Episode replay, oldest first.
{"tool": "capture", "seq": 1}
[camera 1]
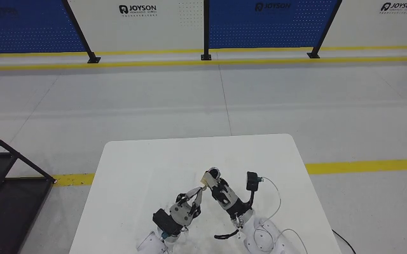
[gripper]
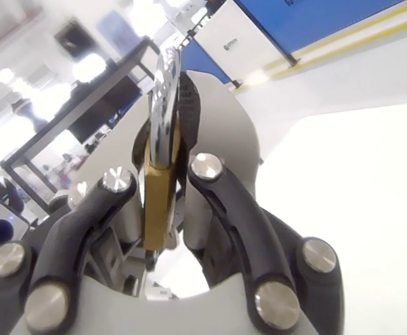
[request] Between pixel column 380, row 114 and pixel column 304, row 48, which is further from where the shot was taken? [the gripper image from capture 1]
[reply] Pixel column 304, row 48.
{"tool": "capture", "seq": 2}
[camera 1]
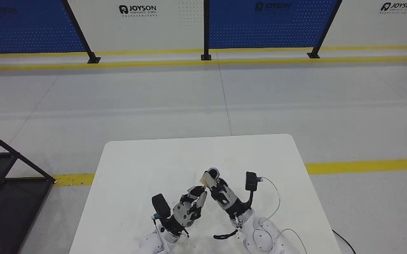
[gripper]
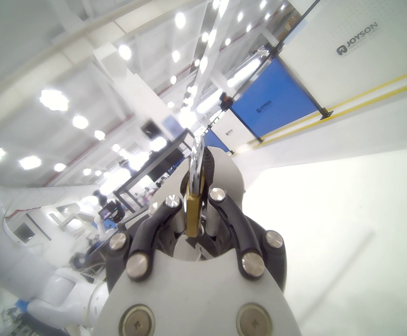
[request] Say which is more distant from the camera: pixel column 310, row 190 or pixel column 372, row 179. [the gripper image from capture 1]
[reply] Pixel column 310, row 190.
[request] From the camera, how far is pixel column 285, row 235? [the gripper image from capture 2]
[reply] Approximately 344 millimetres.
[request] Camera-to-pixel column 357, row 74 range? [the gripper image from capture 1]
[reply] Approximately 2117 millimetres.
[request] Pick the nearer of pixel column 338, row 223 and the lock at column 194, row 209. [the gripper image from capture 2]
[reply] The lock at column 194, row 209.
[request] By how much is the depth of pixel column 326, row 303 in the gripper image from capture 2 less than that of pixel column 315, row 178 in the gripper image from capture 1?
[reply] 336 millimetres.
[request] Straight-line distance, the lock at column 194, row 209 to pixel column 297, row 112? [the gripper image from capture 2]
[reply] Approximately 2776 millimetres.
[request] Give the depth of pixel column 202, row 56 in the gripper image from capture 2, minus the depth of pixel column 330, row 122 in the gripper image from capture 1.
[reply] 3633 millimetres.
